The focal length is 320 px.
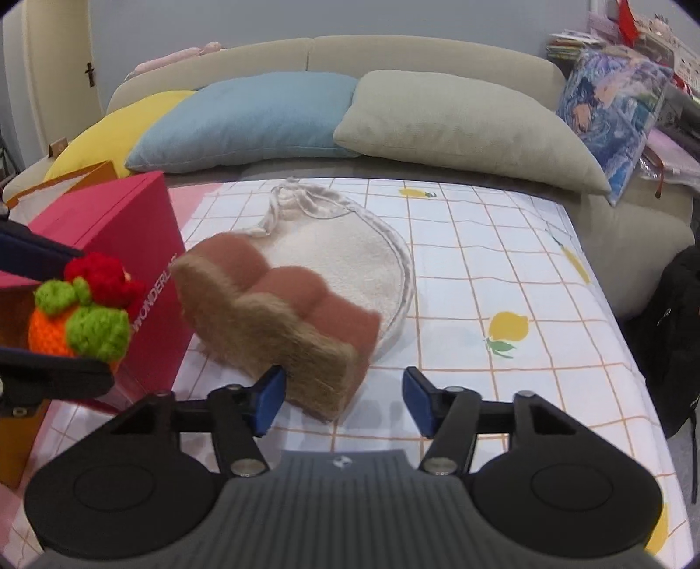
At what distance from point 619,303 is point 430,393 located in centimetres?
70.4

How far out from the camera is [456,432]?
7.3 cm

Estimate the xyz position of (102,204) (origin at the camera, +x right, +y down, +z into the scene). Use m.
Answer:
(-0.145, -0.053, 0.151)

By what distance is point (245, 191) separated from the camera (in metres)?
0.416

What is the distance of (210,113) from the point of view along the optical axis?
1.606 ft

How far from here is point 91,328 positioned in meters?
0.080

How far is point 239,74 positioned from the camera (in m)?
0.982

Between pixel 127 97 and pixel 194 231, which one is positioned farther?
pixel 127 97

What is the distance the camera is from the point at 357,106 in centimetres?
45.5

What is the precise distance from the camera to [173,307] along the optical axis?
0.671 ft

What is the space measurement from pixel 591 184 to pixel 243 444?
22.59 inches

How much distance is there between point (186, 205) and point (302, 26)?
1121 millimetres

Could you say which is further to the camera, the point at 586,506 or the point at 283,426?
the point at 283,426

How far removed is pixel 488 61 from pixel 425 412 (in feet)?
4.107

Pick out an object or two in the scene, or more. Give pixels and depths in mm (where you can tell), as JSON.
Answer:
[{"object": "orange box", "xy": [17, 438]}, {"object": "checked fruit-print tablecloth", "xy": [503, 262], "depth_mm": 290}, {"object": "brown plush toast-shaped toy", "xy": [280, 319], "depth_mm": 132}, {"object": "white drawstring bag", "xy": [346, 249], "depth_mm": 236}, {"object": "black backpack", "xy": [673, 331]}, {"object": "pink box", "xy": [114, 246], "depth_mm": 139}]

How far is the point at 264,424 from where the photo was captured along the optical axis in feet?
0.330

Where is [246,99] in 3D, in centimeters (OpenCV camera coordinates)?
(-18.3, -36.2, 51.1)

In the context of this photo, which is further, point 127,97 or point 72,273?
point 127,97
